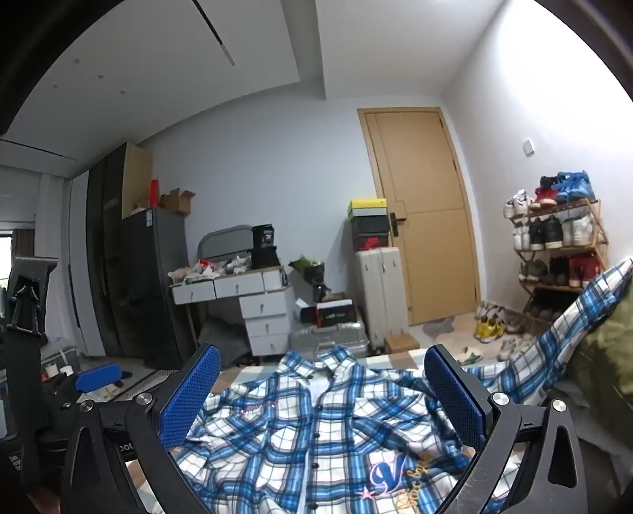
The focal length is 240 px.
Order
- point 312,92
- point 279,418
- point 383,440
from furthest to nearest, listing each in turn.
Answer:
point 312,92 > point 279,418 > point 383,440

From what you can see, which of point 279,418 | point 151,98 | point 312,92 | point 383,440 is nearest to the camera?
point 383,440

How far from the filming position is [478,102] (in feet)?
4.376

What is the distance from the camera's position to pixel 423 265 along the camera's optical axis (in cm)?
202.4

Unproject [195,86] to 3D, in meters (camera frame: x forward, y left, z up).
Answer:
(1.476, 1.147, 1.687)

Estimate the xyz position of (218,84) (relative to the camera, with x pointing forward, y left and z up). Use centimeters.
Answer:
(156.4, 94.9, 173.0)

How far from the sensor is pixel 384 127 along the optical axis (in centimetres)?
195.6

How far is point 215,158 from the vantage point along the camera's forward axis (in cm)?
201.1

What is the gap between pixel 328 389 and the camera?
50.3cm

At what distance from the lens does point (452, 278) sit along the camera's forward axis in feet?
6.611

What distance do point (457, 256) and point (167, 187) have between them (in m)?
2.941

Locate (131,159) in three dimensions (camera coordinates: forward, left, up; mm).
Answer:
(1663, 1907, 1142)

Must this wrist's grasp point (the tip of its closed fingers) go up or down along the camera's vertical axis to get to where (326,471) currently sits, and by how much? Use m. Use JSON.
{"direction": "down", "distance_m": 0.243}

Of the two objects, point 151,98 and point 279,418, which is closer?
point 279,418

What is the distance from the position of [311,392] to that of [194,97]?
2.557 metres

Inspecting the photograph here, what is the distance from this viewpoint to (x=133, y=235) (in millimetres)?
1596

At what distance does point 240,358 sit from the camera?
68.17 inches

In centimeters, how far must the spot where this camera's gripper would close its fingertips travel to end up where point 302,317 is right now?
146.9

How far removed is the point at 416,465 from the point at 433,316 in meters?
2.008

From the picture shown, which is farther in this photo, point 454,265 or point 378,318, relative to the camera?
point 454,265

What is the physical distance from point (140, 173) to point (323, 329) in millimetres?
2352

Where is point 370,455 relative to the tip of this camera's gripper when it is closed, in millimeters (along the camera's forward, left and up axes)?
(156, -70, -232)

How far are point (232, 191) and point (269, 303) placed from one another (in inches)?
43.93

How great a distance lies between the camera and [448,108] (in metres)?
1.852

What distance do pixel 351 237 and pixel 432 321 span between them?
1054 mm

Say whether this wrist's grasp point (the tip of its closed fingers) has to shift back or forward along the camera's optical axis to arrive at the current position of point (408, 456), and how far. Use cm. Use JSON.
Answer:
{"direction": "forward", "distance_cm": 13.1}
